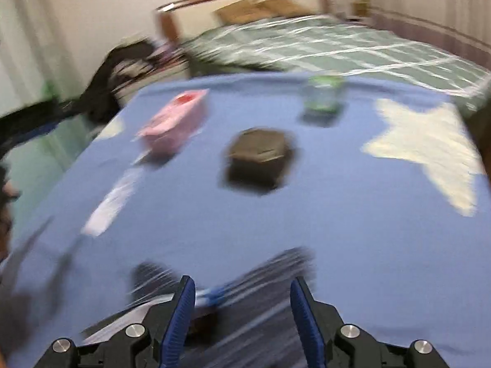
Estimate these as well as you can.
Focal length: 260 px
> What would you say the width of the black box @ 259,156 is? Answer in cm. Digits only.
6.5
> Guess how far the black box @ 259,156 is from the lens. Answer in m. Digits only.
0.233
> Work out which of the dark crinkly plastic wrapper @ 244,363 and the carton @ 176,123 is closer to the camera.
dark crinkly plastic wrapper
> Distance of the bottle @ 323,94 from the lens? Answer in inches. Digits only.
11.8
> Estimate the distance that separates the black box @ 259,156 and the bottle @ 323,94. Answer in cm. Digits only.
15.9
